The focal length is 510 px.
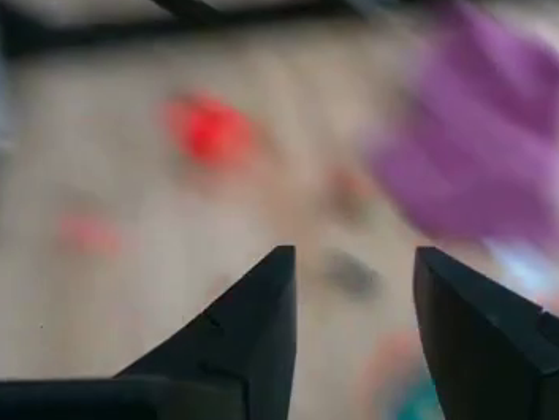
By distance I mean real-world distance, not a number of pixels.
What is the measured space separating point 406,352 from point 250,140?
0.243 metres

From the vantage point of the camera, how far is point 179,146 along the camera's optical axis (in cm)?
49.2

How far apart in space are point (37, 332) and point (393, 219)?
282 mm

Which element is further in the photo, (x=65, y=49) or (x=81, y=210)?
(x=65, y=49)

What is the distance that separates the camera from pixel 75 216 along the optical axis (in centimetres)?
44.5

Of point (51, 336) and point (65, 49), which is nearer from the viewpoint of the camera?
point (51, 336)

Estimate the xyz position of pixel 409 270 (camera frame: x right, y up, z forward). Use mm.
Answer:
(102, -47, 403)

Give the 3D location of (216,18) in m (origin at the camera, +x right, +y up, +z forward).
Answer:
(-0.073, 0.223, 0.595)

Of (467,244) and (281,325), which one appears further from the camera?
(467,244)

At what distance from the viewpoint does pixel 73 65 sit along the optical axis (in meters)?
0.570

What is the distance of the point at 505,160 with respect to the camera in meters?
0.430

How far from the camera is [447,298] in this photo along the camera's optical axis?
0.082 metres

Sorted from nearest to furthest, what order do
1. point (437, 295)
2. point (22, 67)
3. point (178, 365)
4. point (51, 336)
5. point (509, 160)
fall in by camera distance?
point (178, 365) → point (437, 295) → point (51, 336) → point (509, 160) → point (22, 67)

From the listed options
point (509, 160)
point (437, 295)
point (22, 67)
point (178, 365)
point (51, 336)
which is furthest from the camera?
point (22, 67)

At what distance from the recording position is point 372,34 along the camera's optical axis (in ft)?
1.956

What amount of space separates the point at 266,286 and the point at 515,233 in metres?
0.379

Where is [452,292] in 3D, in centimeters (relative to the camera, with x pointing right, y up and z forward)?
(2.7, -1.3, 8.1)

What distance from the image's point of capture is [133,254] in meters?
0.421

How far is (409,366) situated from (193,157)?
0.816ft

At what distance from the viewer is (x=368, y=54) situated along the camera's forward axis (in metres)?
0.573

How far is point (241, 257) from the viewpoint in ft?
1.364

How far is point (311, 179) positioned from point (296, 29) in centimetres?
23.7

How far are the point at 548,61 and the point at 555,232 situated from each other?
0.671ft
